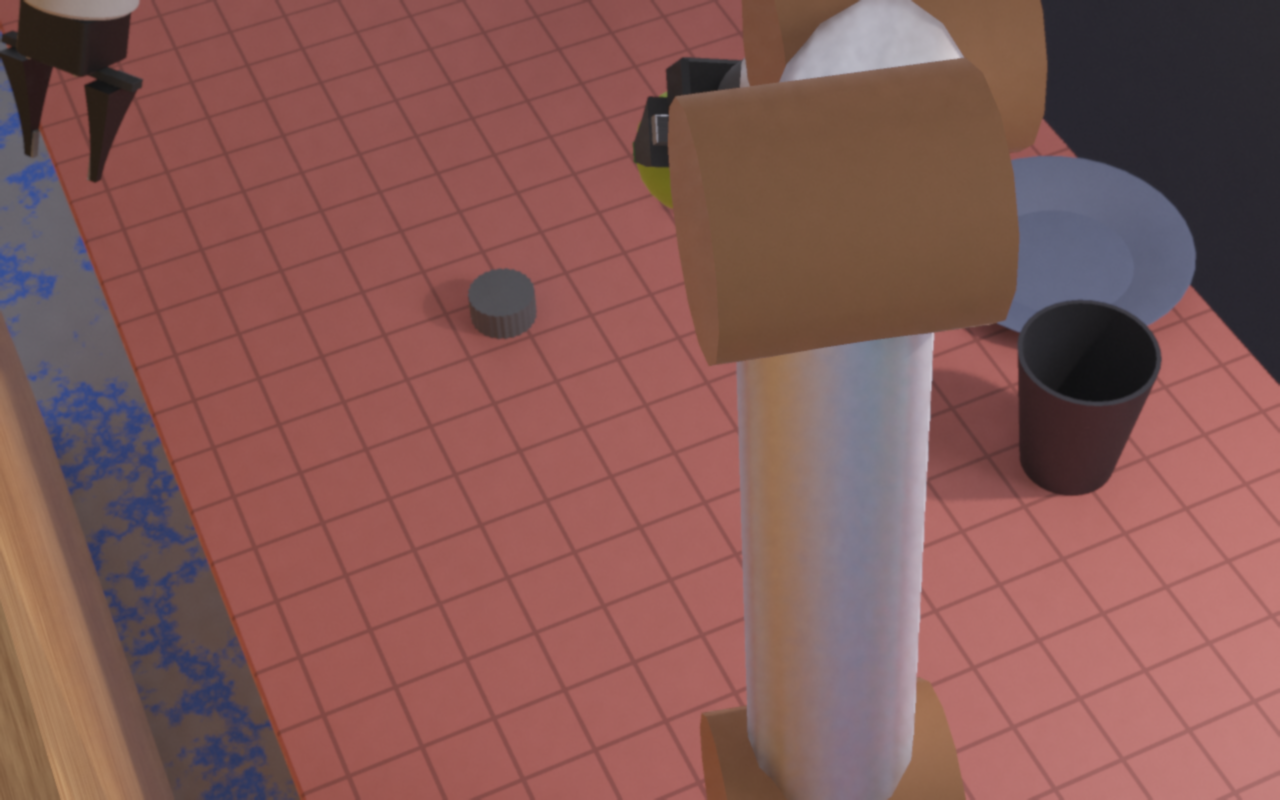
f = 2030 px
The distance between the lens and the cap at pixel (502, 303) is 1.37 m.
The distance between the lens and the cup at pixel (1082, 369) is 1.28 m.
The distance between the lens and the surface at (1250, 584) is 1.23 m.
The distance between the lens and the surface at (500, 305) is 1.37 m.
